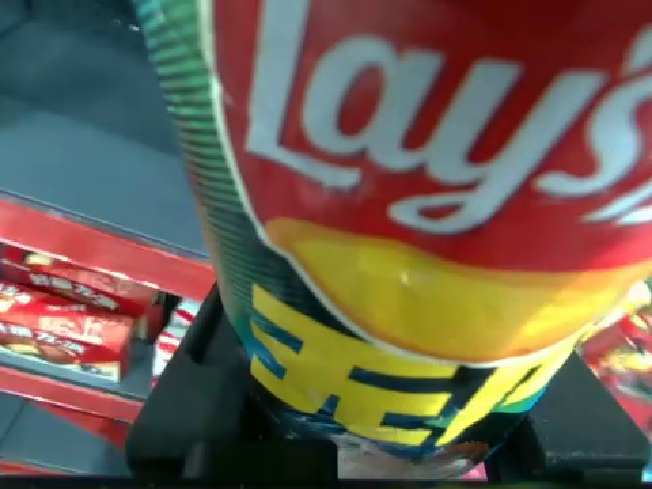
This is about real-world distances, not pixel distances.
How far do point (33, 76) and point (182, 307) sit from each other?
0.362 metres

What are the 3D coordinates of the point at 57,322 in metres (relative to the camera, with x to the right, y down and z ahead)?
(-0.390, 0.113, 0.644)

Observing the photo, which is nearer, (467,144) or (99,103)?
(467,144)

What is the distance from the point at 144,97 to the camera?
54.4 centimetres

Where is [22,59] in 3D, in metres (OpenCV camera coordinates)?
(-0.345, -0.211, 0.503)

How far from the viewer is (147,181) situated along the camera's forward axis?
1.544 ft

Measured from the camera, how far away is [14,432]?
3.170 ft

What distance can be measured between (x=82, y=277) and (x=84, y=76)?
0.309m

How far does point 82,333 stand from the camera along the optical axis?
0.648 meters

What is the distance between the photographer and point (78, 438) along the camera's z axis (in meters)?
1.001

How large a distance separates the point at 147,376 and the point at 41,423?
461mm

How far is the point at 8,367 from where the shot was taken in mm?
684

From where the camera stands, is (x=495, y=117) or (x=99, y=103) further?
(x=99, y=103)

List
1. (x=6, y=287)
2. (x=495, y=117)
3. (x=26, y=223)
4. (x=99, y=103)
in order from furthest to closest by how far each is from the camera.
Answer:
1. (x=6, y=287)
2. (x=99, y=103)
3. (x=26, y=223)
4. (x=495, y=117)

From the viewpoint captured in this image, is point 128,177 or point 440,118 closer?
point 440,118

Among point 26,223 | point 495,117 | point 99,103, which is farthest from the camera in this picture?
point 99,103

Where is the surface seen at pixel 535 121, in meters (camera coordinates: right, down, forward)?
(0.018, -0.011, 0.038)

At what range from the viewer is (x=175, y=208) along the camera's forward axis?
462mm

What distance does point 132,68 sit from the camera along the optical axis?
562 mm

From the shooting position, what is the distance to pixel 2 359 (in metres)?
0.683

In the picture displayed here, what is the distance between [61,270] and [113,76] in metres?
0.314

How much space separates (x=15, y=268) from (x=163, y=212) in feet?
1.275

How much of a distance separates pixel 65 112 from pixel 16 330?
0.351 m
